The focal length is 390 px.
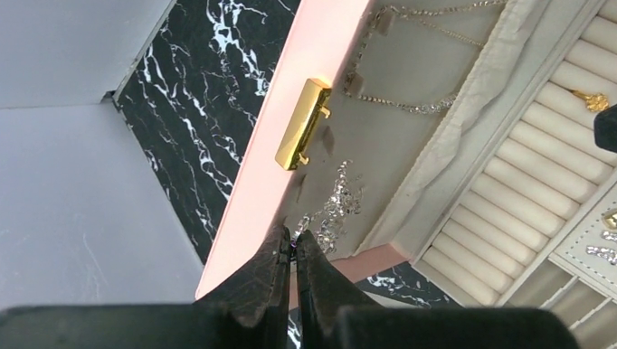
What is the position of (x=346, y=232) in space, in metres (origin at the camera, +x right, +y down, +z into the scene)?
(0.023, 0.037, 0.244)

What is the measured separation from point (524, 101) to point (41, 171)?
594mm

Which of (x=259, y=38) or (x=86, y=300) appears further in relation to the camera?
(x=86, y=300)

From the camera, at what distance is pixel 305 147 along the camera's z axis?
0.436 feet

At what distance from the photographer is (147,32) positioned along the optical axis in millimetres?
549

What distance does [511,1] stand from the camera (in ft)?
0.647

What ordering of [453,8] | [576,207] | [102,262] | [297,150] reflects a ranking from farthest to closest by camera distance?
[102,262]
[576,207]
[453,8]
[297,150]

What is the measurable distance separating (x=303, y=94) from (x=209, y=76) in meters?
0.403

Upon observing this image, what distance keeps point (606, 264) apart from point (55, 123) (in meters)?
0.687

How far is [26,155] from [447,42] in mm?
582

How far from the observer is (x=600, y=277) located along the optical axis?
235mm

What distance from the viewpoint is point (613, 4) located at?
22.1cm

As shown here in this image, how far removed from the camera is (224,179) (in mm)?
515

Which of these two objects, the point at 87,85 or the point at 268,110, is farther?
the point at 87,85

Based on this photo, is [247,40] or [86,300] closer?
[247,40]

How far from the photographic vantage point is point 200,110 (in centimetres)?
51.9

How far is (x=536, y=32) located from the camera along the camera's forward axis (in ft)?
0.757

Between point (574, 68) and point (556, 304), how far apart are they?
14.7 cm

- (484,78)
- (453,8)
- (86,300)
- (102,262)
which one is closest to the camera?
(453,8)

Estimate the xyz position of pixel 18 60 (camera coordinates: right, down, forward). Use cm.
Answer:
(-37.2, -14.7, 49.2)

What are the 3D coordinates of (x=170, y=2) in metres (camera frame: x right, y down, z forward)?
(-0.182, -0.227, 0.515)

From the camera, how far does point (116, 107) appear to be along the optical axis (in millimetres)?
652

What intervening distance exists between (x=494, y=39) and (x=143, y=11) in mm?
470
